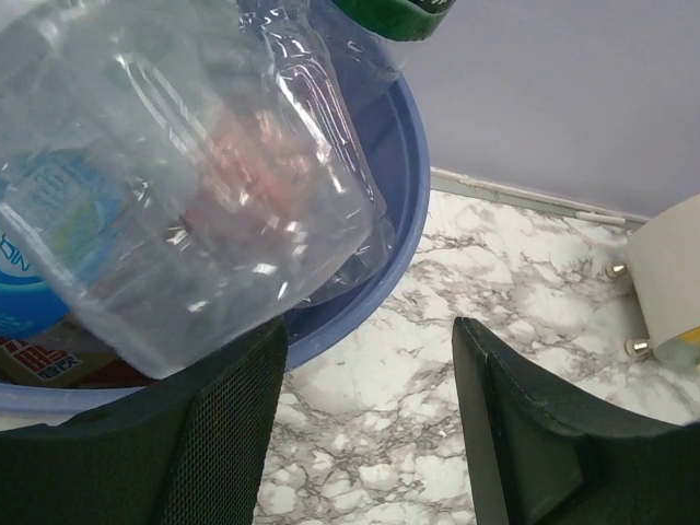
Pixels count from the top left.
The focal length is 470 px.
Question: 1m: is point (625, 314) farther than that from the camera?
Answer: No.

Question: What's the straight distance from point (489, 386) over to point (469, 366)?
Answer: Somewhere around 0.022m.

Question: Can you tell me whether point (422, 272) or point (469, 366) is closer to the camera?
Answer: Point (469, 366) is closest.

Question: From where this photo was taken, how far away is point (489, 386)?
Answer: Around 0.095m.

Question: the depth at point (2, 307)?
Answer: Point (2, 307) sits about 0.140m away.

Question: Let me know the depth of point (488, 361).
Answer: The camera is 0.102m from point (488, 361).

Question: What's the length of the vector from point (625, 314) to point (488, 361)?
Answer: Just about 0.695m.

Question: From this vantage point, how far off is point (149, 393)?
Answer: Its depth is about 0.091m.

